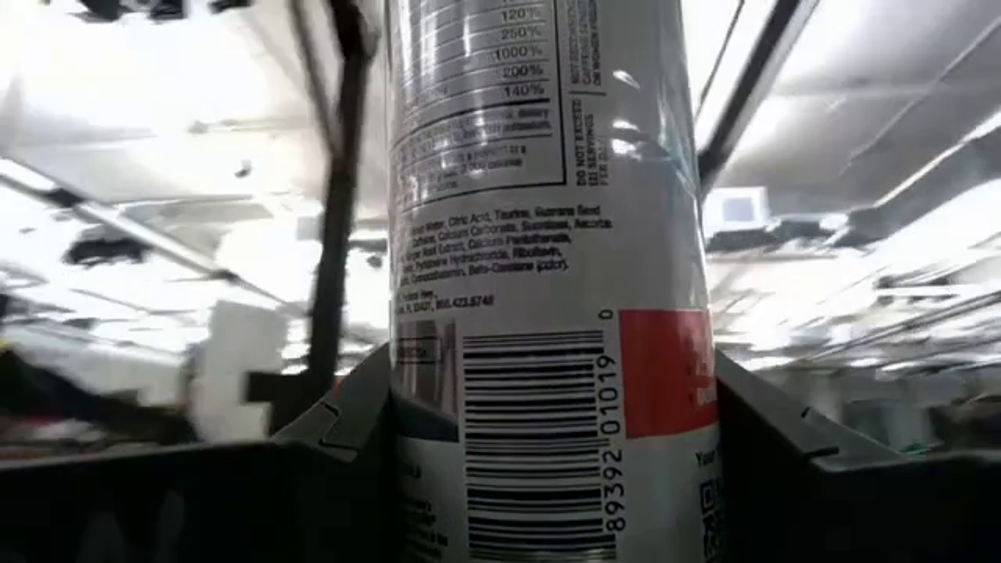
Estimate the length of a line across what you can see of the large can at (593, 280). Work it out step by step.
Real size ≈ 5.0 cm
Edge pixels: (393, 284), (703, 278)
Size in the image = √((703 − 393)² + (284 − 278)²) = 310 px
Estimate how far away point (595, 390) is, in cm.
7.0
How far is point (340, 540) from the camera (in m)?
0.063
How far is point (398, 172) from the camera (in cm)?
8.6
